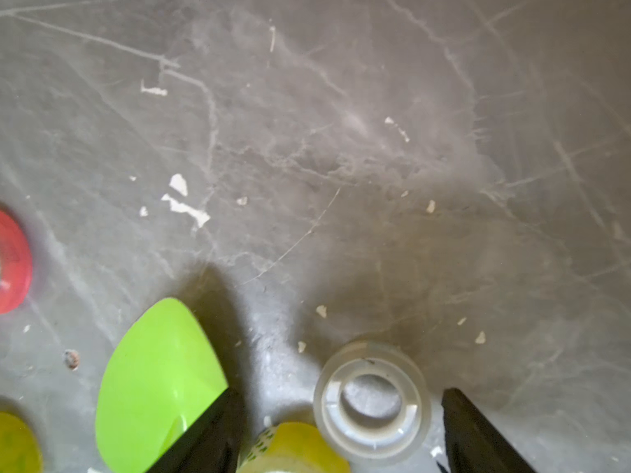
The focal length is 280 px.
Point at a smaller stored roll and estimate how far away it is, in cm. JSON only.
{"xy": [371, 444], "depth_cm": 12.1}
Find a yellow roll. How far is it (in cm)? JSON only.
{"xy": [292, 453], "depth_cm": 11.2}
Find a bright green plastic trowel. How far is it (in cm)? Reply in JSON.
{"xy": [165, 381], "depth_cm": 12.3}
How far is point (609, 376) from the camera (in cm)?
10.6
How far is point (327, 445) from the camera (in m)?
0.122
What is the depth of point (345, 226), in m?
0.115
